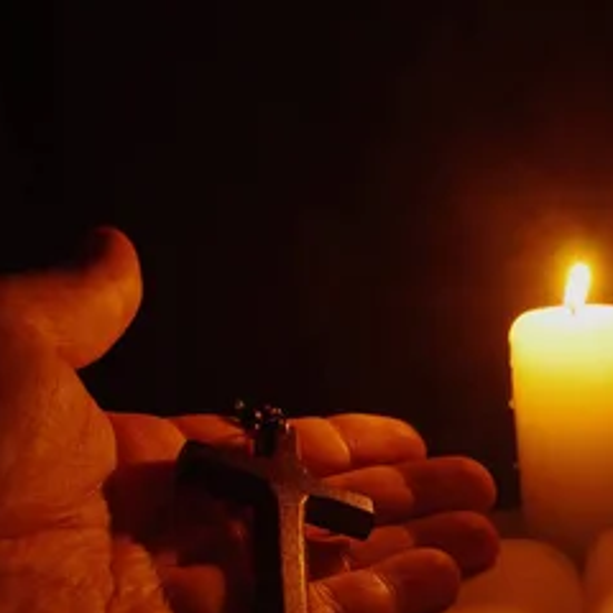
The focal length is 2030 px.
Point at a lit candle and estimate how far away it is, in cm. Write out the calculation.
Position in the image: (578, 417)
Endpoints: (575, 266), (581, 558)
Size in the image = sqrt((581 - 575)^2 + (558 - 266)^2) = 292 px
Actual size: about 9.7 cm
Distance = focal length * actual size / size in the image = 2030 * 9.7 / 292 = 67.4 cm
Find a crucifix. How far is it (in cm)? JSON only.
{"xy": [277, 535], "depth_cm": 54.4}
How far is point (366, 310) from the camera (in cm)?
73.0
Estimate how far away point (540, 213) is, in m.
0.722
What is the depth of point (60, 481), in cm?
54.0
